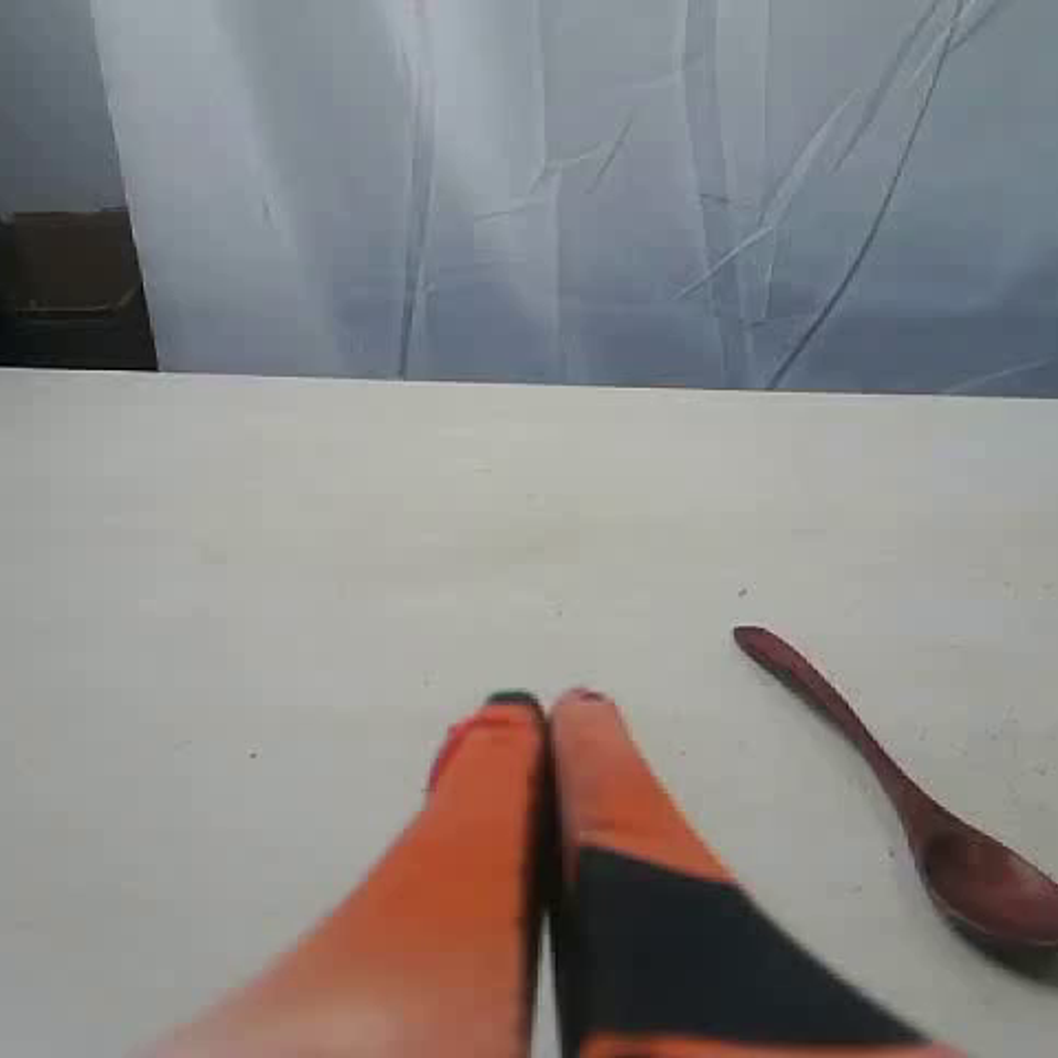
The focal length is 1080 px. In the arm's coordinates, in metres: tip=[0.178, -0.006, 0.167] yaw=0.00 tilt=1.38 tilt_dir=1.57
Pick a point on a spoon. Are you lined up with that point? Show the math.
Spoon: pixel (920, 796)
Where the gripper would land, going straight down: below the picture
Gap right in the picture ~ 0.129 m
Gap up in the picture ~ 0.173 m
Picture right, in the arm's axes = (cos(yaw), sin(yaw)) = (cos(0.00), sin(0.00)) = (1.000, 0.000)
Picture up, in the arm's axes = (-sin(yaw), cos(yaw)) = (0.000, 1.000)
Move = gap right * picture right + gap up * picture up = 0.129 * (1.000, 0.000) + 0.173 * (0.000, 1.000) = (0.129, 0.173) m
Goal = tip + move = (0.178, -0.006) + (0.129, 0.173) = (0.307, 0.167) m
Length of the move = sqrt(0.129**2 + 0.173**2) = 0.216 m
Lined up (within 0.02 m)? 0.216 >= 0.02, so no
